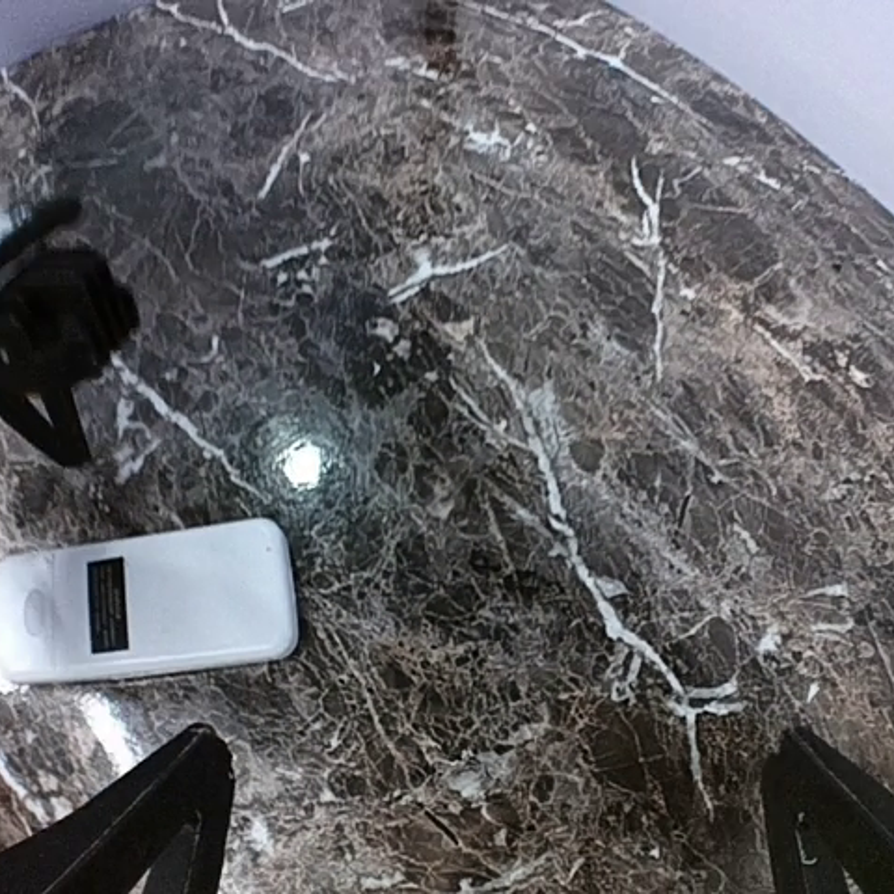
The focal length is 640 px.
In the direction the gripper is pointing, how far off is the dark rectangular label at (103, 576)? In cm, please. Tell me briefly.
About 10.7 cm.
Q: lateral offset of the dark rectangular label at (103, 576) from the end effector's fingertips. In cm, please. Tell me briefly.
Should be 15.4 cm to the left.
